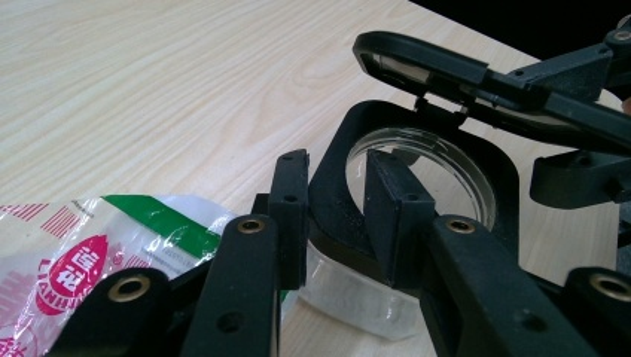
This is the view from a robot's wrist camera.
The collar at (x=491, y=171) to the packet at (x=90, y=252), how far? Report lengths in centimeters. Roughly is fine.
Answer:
That's roughly 16 cm.
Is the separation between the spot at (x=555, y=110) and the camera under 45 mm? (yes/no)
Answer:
no
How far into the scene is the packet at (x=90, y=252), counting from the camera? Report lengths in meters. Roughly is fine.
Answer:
I'd say 0.12 m.
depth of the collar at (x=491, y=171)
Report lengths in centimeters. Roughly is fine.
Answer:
It's 13 cm away.
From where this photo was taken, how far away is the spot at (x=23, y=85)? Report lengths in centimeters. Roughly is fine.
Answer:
It's 23 cm away.
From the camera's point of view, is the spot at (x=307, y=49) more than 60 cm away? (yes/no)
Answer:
no
